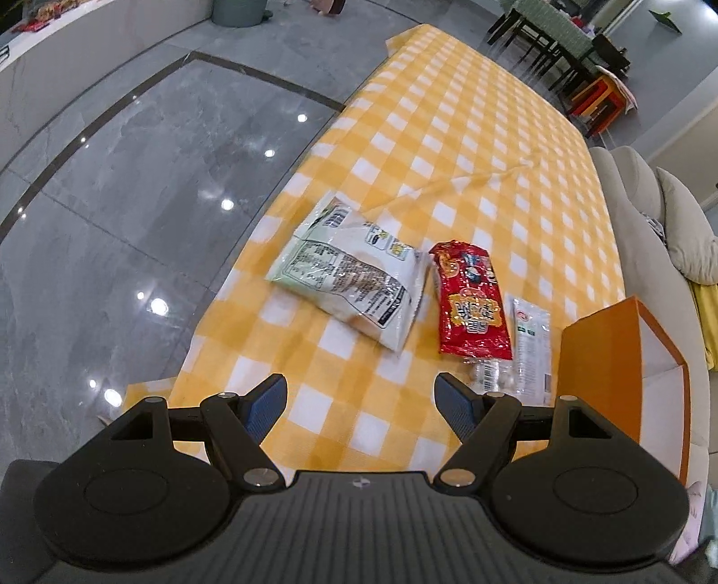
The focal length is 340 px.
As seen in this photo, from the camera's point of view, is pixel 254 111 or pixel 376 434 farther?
pixel 254 111

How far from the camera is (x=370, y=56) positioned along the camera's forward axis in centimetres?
125.6

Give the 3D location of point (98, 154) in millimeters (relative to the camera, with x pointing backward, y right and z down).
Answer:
(-633, -708, -393)

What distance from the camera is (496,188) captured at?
1.406ft

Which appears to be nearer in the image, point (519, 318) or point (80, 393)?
point (519, 318)

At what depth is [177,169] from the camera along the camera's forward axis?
2.314ft

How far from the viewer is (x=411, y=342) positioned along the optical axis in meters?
0.283

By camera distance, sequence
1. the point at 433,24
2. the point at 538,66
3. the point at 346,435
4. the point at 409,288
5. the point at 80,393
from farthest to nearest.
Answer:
the point at 538,66, the point at 433,24, the point at 80,393, the point at 409,288, the point at 346,435

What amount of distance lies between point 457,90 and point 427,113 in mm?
162

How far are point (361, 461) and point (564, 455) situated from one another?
196mm

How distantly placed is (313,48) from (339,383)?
1.454 metres

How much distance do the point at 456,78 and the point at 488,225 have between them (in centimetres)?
39.9

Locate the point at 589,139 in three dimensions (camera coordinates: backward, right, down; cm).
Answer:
(-208.0, 192.6, -134.9)

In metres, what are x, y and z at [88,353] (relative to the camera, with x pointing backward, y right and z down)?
(-0.494, -0.536, 0.106)

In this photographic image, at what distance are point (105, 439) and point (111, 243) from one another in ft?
2.397

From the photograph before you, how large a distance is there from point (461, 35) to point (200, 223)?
2725 millimetres

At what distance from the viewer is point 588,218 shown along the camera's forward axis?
20.90 inches

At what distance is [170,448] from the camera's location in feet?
0.209

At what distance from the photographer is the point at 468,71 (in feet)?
1.984

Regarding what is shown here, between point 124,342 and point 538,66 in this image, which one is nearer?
point 124,342

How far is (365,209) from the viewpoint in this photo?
323mm

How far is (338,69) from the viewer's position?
1.113m

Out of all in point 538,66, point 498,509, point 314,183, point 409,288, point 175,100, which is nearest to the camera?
point 498,509
